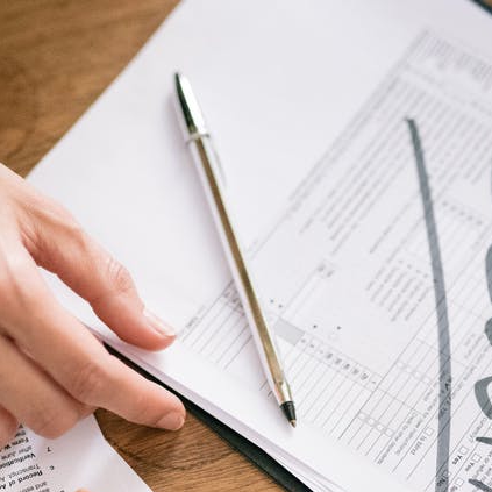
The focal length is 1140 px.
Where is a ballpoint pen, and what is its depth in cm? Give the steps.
Pixel: (232, 244)
Endpoints: (176, 75), (293, 423)
Size in the image = sqrt((293 - 176)^2 + (423 - 75)^2) = 367 px
True size: about 14.7 cm
Distance = focal length * true size / size in the image = 1140 * 14.7 / 367 = 45.7 cm
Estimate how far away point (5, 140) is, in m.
0.478
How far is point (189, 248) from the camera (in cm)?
45.8
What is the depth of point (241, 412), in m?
0.426
